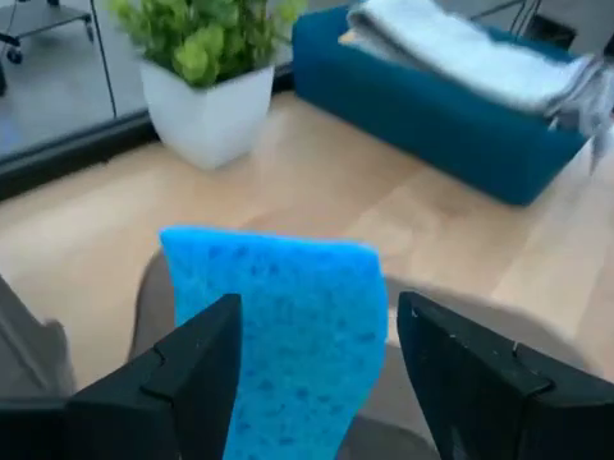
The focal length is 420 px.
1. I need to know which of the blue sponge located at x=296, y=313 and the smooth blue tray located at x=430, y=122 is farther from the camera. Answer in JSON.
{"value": "smooth blue tray"}
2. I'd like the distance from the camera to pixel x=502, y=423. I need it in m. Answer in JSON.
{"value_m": 0.066}
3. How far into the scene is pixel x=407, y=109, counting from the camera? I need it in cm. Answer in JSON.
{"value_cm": 33.5}
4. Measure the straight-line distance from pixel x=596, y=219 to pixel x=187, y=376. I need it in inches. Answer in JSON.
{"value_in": 14.1}
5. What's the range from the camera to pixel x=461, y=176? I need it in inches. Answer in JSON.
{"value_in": 13.3}
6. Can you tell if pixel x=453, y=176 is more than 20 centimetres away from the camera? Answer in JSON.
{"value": true}
